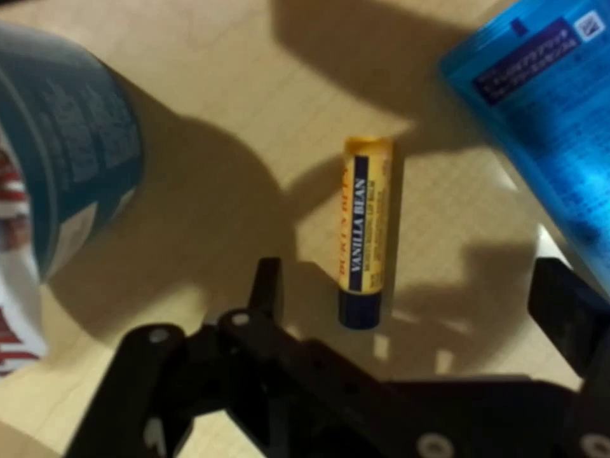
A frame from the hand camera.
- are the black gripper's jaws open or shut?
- the jaws are open.
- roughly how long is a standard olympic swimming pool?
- an olympic swimming pool is 50 metres long.
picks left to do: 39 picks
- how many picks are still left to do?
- there are 39 picks left to do.
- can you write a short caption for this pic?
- a vanilla bean lip balm lies on a pale tabletop between a blue container and a shiny blue packet.
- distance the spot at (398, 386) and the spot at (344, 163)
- 7.9 centimeters
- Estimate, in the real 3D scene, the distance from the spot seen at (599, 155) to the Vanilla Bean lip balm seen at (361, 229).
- 7.5 centimeters
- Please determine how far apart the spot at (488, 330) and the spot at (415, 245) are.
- 4.6 centimeters
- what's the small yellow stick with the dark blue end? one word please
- chapstick
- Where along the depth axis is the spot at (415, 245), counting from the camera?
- 17.0 centimeters
